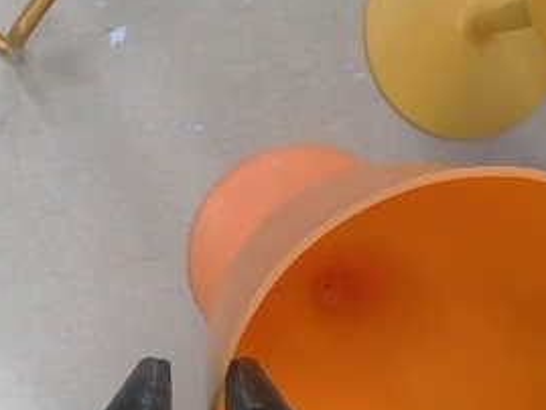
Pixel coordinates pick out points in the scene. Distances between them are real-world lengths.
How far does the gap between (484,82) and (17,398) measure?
0.629ft

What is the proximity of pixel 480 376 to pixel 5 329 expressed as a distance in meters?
0.163

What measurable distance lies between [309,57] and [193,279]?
3.28 inches

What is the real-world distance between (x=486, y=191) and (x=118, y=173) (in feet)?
0.510

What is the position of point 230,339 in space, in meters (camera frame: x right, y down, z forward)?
(-0.007, 0.020, 0.129)

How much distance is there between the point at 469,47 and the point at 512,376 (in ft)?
0.527

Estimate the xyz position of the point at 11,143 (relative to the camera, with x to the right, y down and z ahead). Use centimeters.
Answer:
(-8.4, -2.0, 27.9)

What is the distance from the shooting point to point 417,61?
0.308 meters

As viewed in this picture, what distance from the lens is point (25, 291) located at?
28.2 cm

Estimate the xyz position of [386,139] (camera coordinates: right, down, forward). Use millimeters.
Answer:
(38, -22, 309)

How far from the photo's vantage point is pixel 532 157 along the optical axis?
0.324 m

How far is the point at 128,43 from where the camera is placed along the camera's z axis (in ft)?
0.939

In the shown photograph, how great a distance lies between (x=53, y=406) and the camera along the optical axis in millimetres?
287

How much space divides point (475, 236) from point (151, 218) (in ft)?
0.461

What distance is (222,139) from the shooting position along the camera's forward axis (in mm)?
295

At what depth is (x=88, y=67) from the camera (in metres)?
0.283

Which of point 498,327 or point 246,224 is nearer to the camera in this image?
point 498,327

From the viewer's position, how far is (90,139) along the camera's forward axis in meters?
0.285

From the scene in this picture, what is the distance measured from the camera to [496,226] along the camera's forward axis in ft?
0.555
